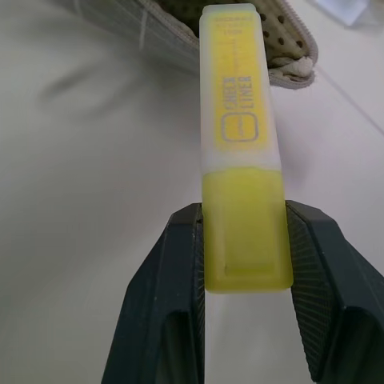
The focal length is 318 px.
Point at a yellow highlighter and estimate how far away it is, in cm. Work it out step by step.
Pixel: (240, 153)
Endpoints: (201, 150), (277, 146)
Apparent span = sqrt((277 - 201)^2 + (150 - 146)^2) = 76 px
Actual span: about 2.4 cm
Distance from the camera = focal length * actual span / apparent span = 318 * 2.4 / 76 = 10.0 cm
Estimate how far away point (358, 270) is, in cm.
6.3
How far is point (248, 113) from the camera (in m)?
0.104
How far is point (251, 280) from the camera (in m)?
0.081
